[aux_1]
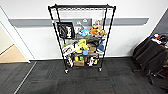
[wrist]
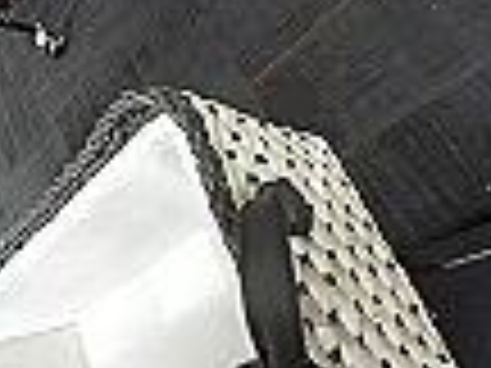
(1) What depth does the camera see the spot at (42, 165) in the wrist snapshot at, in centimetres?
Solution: 131.8 centimeters.
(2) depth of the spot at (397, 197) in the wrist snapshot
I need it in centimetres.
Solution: 74.1 centimeters.
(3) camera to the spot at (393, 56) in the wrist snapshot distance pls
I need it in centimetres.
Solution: 73.8 centimeters.
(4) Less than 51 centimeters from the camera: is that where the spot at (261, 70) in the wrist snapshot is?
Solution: No.
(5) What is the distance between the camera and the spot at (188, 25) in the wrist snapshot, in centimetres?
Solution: 97.2 centimeters.
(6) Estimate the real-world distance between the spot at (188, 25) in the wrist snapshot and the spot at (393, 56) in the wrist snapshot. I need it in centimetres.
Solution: 49.4 centimeters.
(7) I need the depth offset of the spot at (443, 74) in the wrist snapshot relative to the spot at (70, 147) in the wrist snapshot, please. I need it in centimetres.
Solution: -54.1 centimeters.
